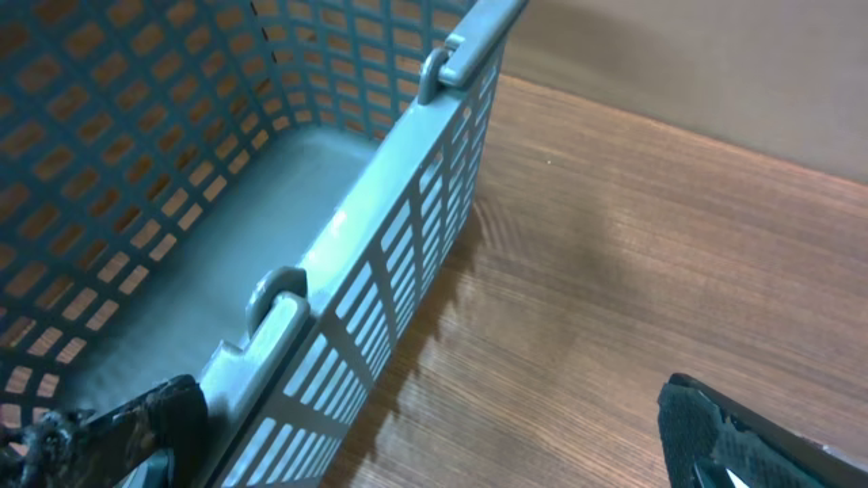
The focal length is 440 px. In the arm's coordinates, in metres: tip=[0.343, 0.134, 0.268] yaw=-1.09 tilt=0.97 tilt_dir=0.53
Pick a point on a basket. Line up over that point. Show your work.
Basket: pixel (170, 96)
Spot straight below the gripper: (456, 465)
Gap right in the picture ≈ -0.223 m
Gap up in the picture ≈ 0.254 m
Picture right, in the arm's axes = (cos(yaw), sin(yaw)) = (cos(-1.09), sin(-1.09)) = (0.462, -0.887)
Picture up, in the arm's axes = (-sin(yaw), cos(yaw)) = (0.887, 0.462)
Move = gap right × picture right + gap up × picture up = -0.223 × (0.462, -0.887) + 0.254 × (0.887, 0.462) = (0.122, 0.315) m
New position = tip + move = (0.343, 0.134) + (0.122, 0.315) = (0.465, 0.449) m
Distance to move = √(0.122² + 0.315²) = 0.338 m
Lined up before the move (within 0.02 m)? 0.338 ≥ 0.02, so no
